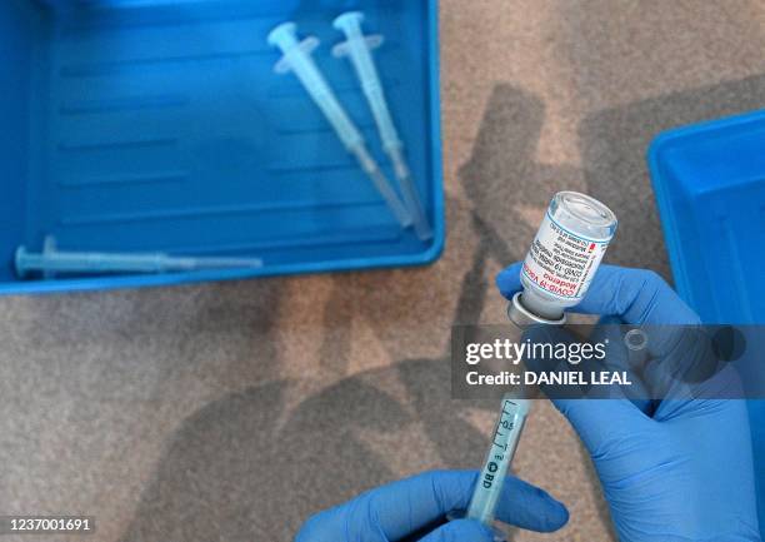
Input: Ignore everything else; how wide is the vial label?
Output: approximately 0.9 inches
Input: If you measured the vial cap with a tape, what would you get along its longest side?
Output: approximately 0.8 inches
Input: Along the viewing direction, how far away is the vial label?
Output: approximately 15.0 inches
